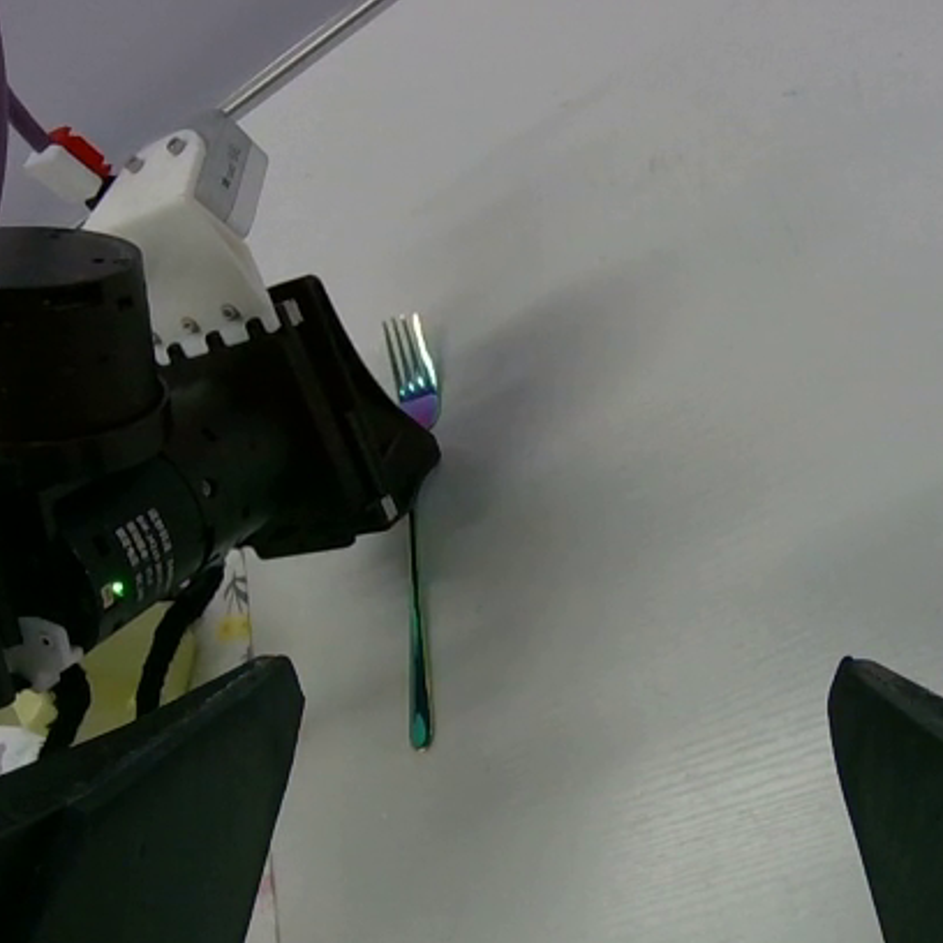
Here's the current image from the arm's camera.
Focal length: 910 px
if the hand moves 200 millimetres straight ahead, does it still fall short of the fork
Yes.

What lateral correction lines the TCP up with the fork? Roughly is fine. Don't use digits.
Left by seventy millimetres.

